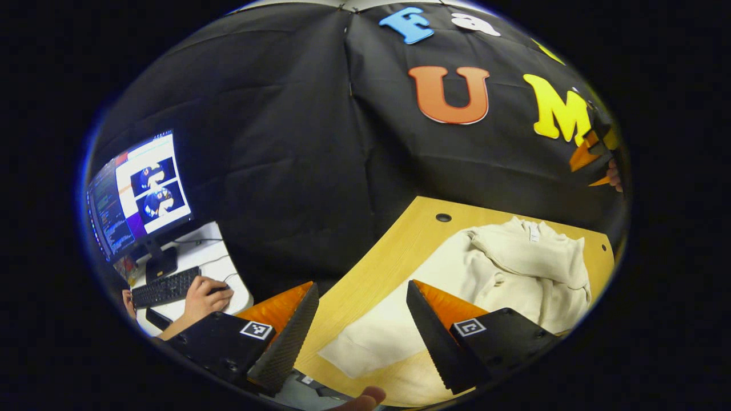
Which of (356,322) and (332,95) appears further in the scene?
(332,95)

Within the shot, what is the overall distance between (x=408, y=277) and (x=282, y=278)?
74.6 cm

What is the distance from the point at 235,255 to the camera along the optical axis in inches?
25.56

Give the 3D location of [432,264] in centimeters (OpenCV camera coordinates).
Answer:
(14.8, 13.4, 36.3)

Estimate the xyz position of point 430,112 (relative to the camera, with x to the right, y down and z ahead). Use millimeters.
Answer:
(244, -409, 554)

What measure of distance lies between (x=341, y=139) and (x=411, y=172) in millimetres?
324

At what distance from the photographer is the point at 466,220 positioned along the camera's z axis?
1.764 ft

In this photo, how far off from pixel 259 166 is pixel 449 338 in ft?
2.337

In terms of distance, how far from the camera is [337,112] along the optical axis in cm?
63.4

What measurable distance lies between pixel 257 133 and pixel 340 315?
671mm

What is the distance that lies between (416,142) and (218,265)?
80.3 centimetres

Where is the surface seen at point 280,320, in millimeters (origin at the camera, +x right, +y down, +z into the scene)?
(-49, 73, 79)

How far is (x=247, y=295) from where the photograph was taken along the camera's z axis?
0.275m

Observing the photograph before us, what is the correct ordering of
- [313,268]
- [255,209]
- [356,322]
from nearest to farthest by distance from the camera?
[356,322] < [255,209] < [313,268]

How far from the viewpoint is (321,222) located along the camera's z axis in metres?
0.795

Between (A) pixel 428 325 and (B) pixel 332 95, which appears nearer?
(A) pixel 428 325

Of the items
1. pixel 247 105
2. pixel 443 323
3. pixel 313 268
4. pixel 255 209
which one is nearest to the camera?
pixel 443 323

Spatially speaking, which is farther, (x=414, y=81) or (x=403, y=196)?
(x=403, y=196)

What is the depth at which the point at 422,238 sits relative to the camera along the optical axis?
473 millimetres

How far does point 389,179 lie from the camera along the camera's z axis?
2.614ft

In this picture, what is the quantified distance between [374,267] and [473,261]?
0.221 m

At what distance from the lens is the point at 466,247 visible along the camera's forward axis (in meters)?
0.391

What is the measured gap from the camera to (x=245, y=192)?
1.903 ft
